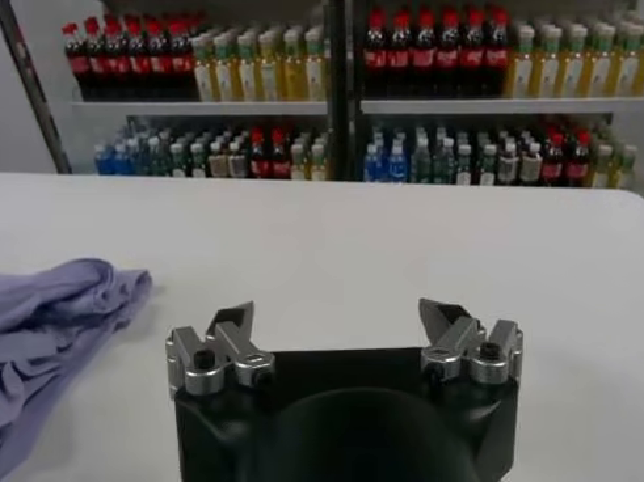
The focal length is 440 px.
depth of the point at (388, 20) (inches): 54
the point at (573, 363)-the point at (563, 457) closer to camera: point at (563, 457)
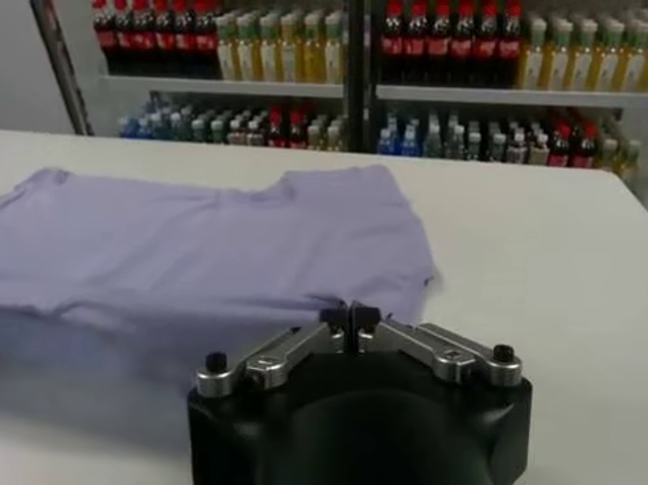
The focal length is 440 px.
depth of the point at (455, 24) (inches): 52
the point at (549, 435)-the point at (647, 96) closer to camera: point at (549, 435)
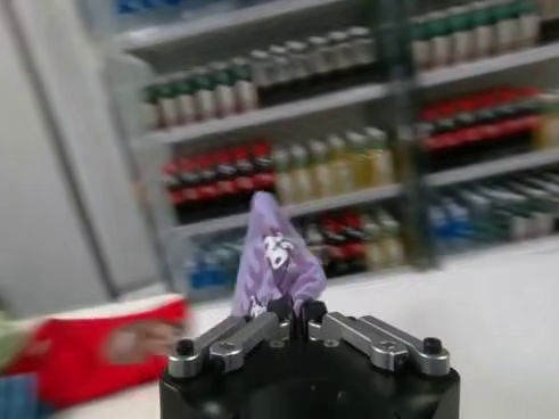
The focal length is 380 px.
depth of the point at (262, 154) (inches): 55
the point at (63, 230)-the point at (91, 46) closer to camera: point at (91, 46)
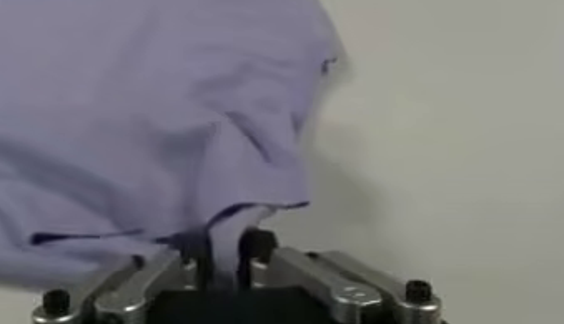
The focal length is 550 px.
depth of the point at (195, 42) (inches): 14
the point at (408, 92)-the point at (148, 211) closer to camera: point at (148, 211)
